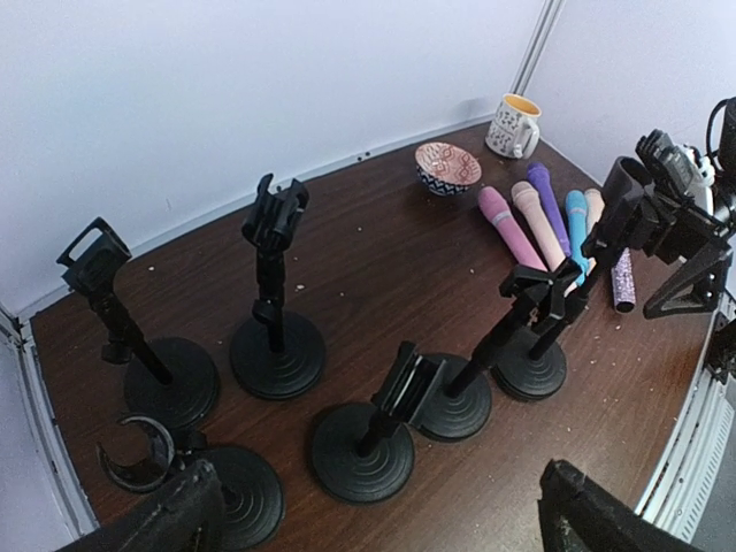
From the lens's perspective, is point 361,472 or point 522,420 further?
point 522,420

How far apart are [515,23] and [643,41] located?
0.298 meters

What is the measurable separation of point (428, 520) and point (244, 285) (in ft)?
1.178

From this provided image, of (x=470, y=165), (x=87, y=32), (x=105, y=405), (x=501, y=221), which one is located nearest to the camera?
(x=87, y=32)

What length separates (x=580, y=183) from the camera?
2.596 ft

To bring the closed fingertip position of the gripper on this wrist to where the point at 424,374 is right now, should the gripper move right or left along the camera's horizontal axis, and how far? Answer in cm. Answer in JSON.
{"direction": "right", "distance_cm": 2.9}

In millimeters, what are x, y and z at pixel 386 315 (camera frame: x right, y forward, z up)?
(11, 497, -36)

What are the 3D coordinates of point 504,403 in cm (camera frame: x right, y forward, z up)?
(15.6, 45.0, -14.3)

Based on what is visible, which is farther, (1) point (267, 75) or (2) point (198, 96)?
(1) point (267, 75)

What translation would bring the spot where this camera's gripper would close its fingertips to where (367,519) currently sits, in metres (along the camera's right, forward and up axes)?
(-0.012, 0.254, -0.182)

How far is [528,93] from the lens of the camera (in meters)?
0.899

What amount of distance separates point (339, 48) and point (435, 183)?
0.262 meters

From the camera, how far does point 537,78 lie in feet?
2.807

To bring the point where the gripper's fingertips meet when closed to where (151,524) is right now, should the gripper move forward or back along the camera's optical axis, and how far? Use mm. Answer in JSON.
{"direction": "back", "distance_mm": 34}

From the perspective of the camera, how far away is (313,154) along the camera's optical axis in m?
0.638

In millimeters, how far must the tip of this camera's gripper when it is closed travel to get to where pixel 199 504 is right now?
48

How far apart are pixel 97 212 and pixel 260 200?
33.7cm

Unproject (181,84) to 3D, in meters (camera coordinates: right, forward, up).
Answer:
(-0.240, 0.387, 0.248)

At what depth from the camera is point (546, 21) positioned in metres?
0.728

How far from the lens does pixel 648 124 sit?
2.280 feet

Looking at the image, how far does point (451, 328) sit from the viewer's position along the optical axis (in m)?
0.502

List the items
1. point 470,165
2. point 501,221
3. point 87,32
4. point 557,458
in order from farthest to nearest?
point 470,165, point 501,221, point 557,458, point 87,32

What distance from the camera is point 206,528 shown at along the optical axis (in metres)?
0.082

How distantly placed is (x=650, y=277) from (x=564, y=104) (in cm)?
49.1

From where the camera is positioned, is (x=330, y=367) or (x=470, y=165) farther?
(x=470, y=165)

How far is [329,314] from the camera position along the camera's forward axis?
482 mm

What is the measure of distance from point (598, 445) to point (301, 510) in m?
0.380
